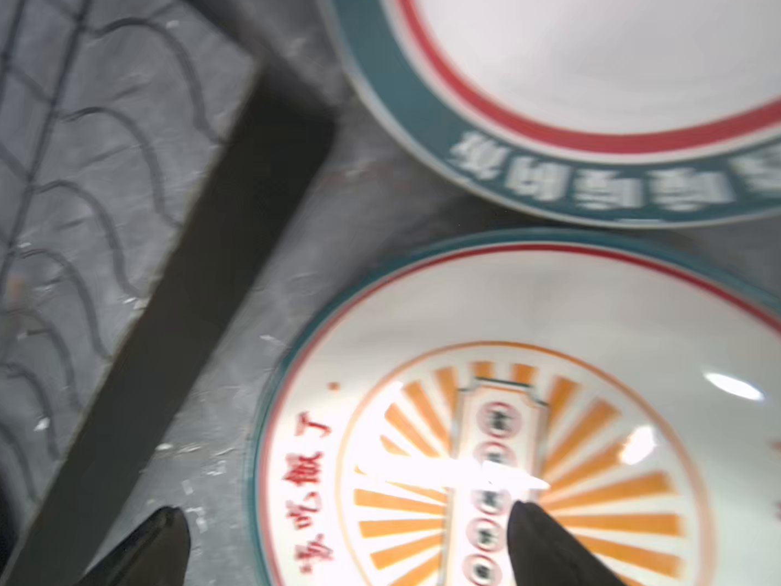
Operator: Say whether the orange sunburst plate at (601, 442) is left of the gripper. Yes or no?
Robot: no
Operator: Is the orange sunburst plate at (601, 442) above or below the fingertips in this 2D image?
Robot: above
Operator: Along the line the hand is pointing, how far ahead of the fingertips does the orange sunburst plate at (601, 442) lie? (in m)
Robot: 0.03 meters
